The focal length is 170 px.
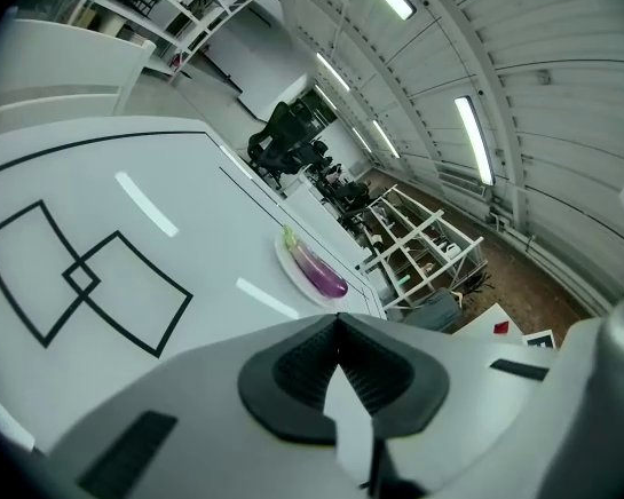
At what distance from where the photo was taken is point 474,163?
1.892 metres

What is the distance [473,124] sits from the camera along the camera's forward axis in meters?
1.100

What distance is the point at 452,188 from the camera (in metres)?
2.685

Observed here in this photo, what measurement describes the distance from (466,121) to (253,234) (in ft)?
7.962

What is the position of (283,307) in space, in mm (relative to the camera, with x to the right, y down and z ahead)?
(-42, 83, 247)

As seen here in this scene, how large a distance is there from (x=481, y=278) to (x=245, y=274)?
3048mm

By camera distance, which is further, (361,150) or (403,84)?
(361,150)

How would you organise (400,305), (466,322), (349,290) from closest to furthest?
(349,290)
(466,322)
(400,305)

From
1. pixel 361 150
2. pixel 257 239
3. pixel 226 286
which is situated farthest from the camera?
pixel 361 150

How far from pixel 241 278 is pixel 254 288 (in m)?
0.023

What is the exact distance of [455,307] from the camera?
67.79 inches

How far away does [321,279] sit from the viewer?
318mm

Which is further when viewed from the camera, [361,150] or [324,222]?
[361,150]

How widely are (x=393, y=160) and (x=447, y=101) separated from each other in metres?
2.582

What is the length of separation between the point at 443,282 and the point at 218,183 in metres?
3.025

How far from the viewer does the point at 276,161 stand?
72.24 inches

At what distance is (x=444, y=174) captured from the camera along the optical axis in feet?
8.739

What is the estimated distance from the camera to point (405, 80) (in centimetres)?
184.2

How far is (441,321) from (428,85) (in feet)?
11.119

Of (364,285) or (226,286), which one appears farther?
(364,285)

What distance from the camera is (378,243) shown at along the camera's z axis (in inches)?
133.99

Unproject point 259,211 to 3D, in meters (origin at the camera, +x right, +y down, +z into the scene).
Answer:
(-0.110, -0.078, 0.349)

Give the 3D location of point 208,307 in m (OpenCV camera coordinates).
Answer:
(-0.105, 0.060, 0.163)
